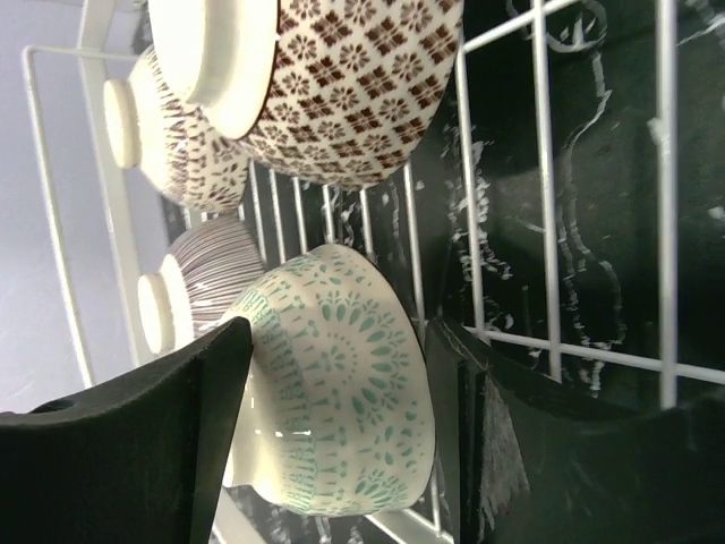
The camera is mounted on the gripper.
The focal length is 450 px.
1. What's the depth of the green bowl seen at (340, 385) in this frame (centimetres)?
Approx. 13.9 centimeters.
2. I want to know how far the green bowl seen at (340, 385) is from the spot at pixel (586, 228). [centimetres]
Approx. 9.7 centimeters.
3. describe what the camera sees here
Two black gripper fingers are around a pale green patterned bowl in a white wire rack, with other patterned bowls nearby and a dark, marbled surface below.
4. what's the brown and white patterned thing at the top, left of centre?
a bowl
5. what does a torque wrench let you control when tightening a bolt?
how much torque is applied
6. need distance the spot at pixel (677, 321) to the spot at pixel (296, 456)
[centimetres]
Approx. 12.3 centimeters.
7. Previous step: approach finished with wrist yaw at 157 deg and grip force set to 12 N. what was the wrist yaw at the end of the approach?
157 deg
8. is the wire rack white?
yes, it's white
